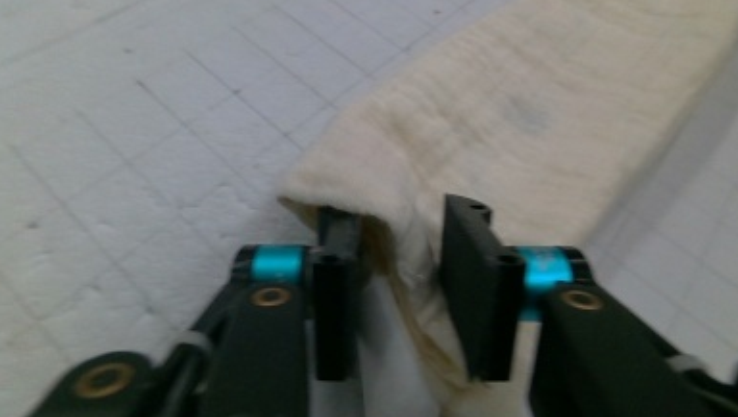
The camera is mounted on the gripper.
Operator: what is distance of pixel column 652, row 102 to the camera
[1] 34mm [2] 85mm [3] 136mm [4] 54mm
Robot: [3] 136mm
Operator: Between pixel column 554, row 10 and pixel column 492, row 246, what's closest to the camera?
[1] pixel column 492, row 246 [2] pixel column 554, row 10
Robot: [1] pixel column 492, row 246
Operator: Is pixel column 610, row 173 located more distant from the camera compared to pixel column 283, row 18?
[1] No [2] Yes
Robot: [1] No
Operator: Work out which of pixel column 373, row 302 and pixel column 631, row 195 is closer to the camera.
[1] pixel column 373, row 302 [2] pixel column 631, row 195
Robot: [1] pixel column 373, row 302
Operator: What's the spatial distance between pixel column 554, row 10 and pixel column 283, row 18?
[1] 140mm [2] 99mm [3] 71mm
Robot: [2] 99mm
